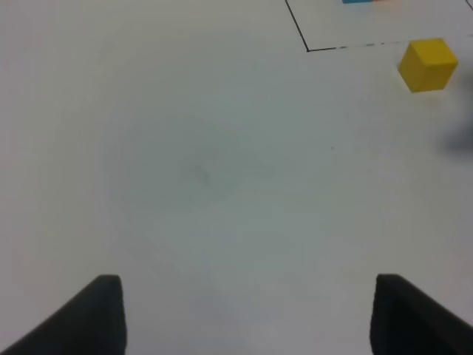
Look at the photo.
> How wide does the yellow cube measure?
6 cm.
